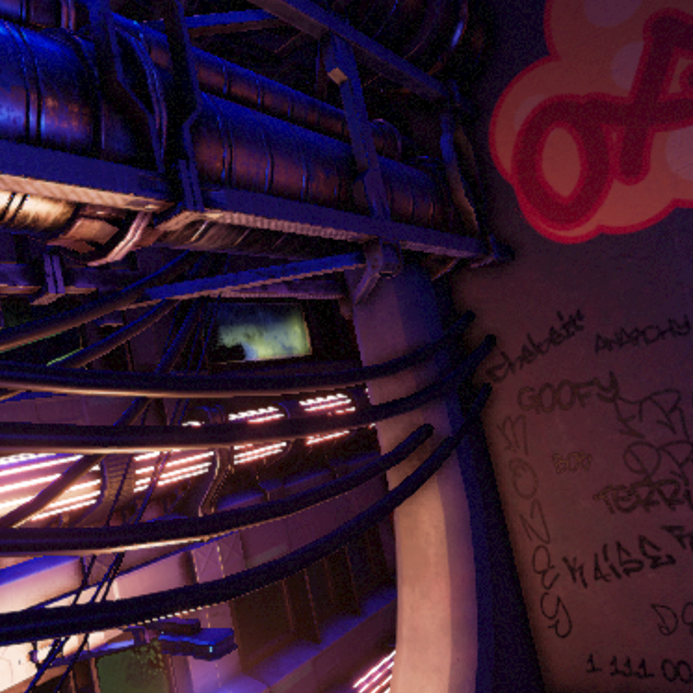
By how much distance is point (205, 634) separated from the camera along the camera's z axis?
4624 millimetres

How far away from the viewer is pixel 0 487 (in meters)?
5.92

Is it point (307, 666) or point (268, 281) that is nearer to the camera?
point (268, 281)

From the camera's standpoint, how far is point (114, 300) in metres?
5.22

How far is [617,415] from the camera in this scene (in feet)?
26.1

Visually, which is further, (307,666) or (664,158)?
(307,666)

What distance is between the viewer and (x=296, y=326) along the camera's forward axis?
1213 centimetres

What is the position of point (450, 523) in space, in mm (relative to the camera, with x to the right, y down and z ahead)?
(1314, 2263, 7614)

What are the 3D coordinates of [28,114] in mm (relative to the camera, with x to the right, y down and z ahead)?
(-1923, -1398, 3538)

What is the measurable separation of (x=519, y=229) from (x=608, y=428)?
300 cm

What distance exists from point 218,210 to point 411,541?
17.7 ft

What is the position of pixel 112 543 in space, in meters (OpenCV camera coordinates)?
(-1.63, 1.37, 4.03)

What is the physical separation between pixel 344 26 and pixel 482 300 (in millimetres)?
4326

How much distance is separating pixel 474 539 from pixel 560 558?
1.73 meters

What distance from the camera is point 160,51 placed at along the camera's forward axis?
548 cm

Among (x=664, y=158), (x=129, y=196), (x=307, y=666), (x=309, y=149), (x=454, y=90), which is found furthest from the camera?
(x=307, y=666)

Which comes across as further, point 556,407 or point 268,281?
point 556,407

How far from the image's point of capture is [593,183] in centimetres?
801

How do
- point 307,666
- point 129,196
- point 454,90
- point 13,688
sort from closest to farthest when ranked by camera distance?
point 129,196, point 13,688, point 454,90, point 307,666

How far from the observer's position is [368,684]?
9657 millimetres

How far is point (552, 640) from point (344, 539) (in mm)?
4861

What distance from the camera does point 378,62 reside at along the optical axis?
22.3ft

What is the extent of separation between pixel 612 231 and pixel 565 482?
3.45m
